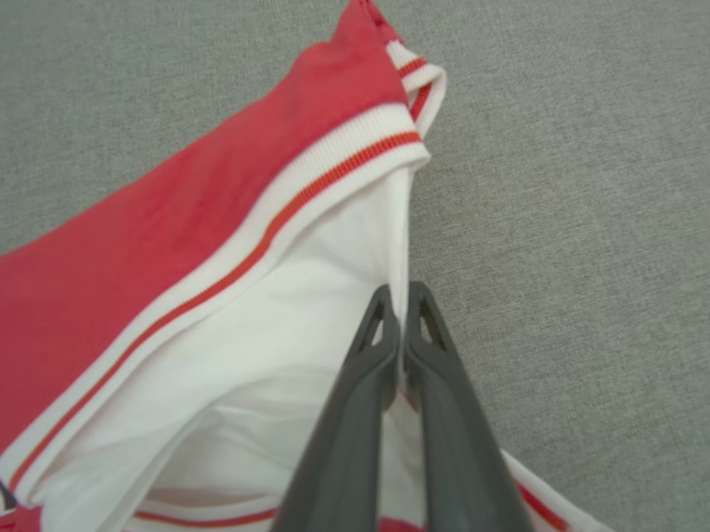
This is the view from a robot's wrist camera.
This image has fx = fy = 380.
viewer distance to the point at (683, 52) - 16.9 centimeters
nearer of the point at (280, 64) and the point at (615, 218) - The point at (615, 218)
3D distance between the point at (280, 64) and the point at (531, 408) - 18.4 centimeters
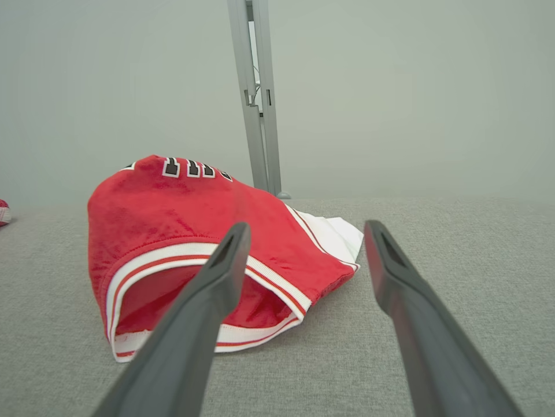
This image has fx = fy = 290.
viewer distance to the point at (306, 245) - 26.3 centimeters
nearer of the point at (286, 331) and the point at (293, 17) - The point at (286, 331)
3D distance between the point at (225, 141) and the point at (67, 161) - 47.2 centimeters
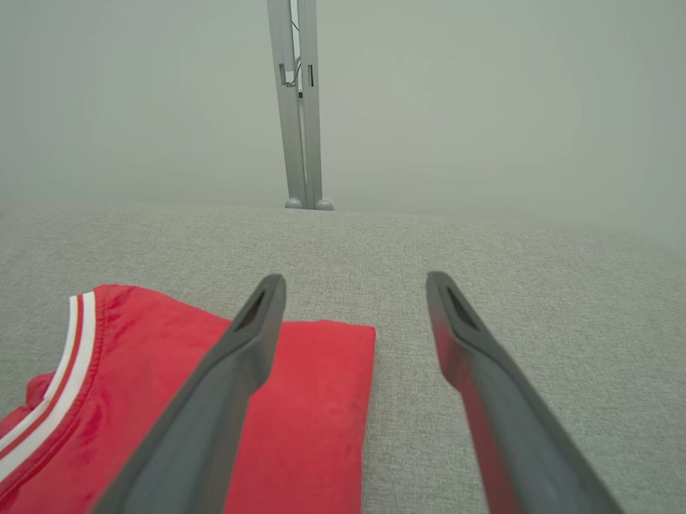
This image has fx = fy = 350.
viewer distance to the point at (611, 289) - 33.0 centimeters
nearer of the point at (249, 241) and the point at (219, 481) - The point at (219, 481)
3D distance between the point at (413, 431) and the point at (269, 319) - 16.7 centimeters
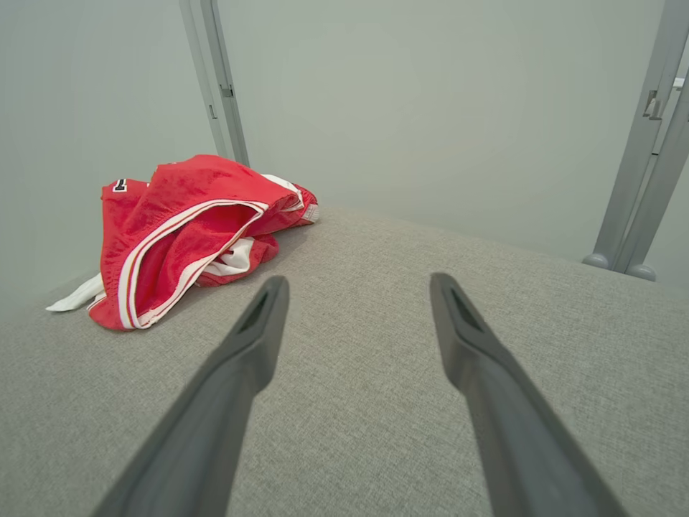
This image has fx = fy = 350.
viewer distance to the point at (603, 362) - 23.6 centimeters
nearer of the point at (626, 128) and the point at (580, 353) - The point at (580, 353)
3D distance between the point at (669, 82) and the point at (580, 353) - 45.8 centimeters
